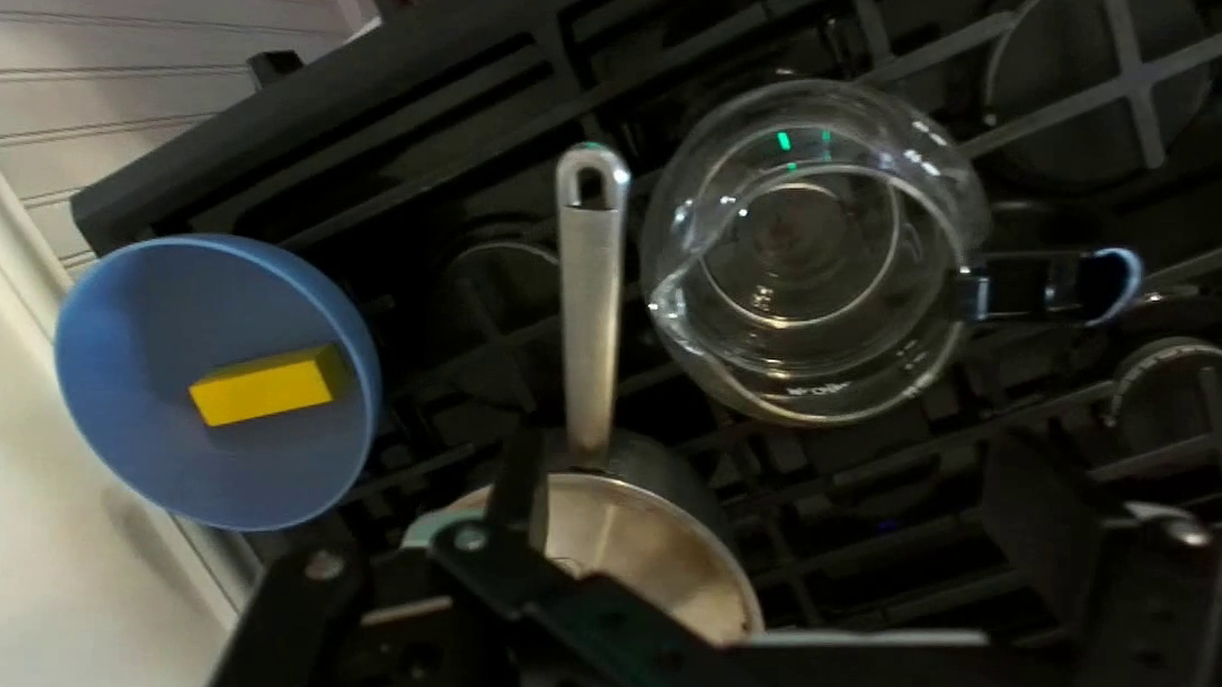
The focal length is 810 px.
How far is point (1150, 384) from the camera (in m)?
0.478
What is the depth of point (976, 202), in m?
0.313
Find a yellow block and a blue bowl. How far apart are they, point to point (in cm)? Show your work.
Yellow block: pixel (291, 381), depth ≈ 46.1 cm
Blue bowl: pixel (192, 303), depth ≈ 46.2 cm
Offset across the image ≈ 7.1 cm
Depth offset = 46.2 − 46.1 = 0.1 cm
Distance = √(offset across the image² + depth offset²) = √(7.1² + 0.1²) = 7.1 cm
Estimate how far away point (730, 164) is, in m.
0.345
